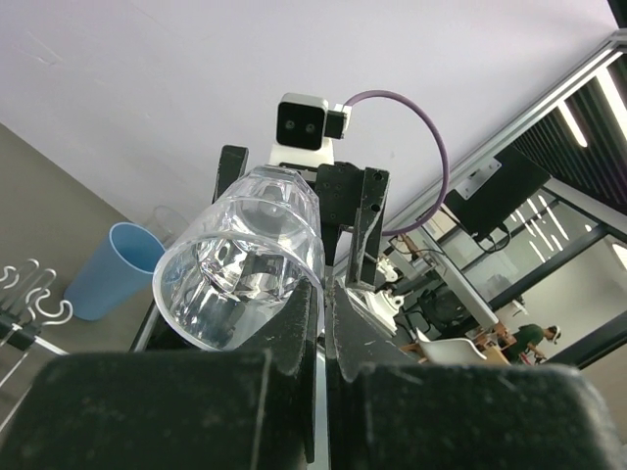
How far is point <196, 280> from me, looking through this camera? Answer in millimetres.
~154 millimetres

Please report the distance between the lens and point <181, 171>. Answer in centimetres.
~77.6 centimetres

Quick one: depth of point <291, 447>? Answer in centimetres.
~6.3 centimetres

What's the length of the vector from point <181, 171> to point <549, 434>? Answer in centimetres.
~81.6 centimetres

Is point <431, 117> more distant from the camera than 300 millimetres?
yes

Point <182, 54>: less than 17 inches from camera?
no

